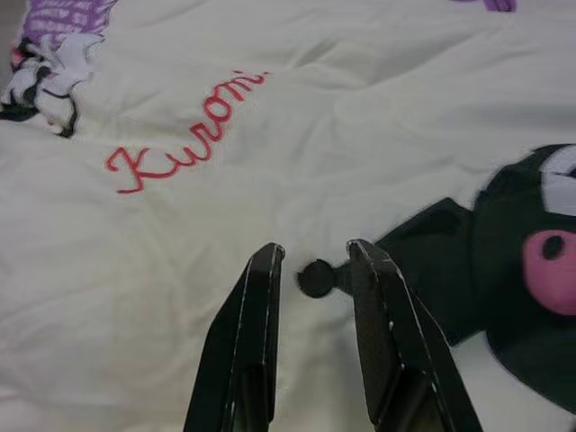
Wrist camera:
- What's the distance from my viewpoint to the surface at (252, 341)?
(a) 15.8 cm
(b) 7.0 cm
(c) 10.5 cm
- b
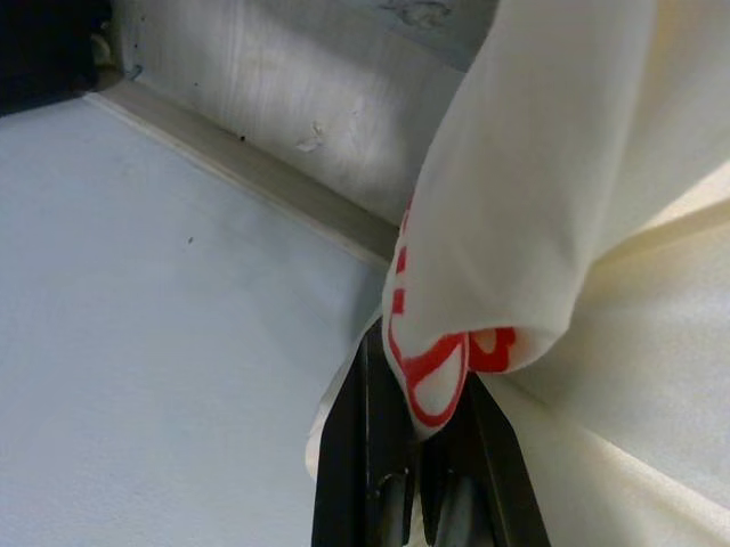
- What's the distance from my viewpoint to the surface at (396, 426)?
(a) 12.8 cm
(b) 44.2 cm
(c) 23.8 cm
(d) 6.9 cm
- d
